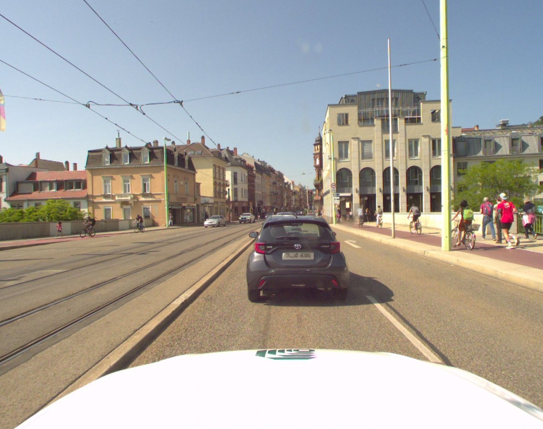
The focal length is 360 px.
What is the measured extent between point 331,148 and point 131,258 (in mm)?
35522

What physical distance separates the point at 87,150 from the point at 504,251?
51.5 meters

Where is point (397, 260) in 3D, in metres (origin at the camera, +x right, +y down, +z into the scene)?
(3.93, 1.43, 11.26)

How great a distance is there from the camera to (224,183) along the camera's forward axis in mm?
73549

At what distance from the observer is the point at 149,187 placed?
48.2m

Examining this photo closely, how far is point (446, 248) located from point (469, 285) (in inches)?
196

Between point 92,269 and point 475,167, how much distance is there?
38738 mm

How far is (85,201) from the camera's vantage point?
163ft

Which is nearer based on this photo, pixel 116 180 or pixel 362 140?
pixel 362 140

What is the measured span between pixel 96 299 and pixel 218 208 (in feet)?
210

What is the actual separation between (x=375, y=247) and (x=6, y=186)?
181 ft

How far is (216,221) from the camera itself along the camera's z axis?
43566 millimetres

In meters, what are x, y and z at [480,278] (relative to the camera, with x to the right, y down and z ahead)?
(4.78, 1.44, 8.19)

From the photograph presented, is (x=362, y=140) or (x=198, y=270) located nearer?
(x=198, y=270)

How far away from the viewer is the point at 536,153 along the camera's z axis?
42325 mm

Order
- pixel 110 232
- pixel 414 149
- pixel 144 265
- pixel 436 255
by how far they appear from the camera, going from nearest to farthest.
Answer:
pixel 144 265 → pixel 436 255 → pixel 110 232 → pixel 414 149

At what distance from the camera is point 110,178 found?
161 ft

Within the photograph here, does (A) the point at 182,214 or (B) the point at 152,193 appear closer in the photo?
(B) the point at 152,193

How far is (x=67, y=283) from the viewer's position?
26.8 ft

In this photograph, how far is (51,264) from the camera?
11.4 metres

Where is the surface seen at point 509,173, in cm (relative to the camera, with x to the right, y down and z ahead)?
(2383, -409, 3571)

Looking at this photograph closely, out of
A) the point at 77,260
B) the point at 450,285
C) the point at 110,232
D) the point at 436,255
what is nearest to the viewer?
the point at 450,285

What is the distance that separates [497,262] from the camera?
915 centimetres
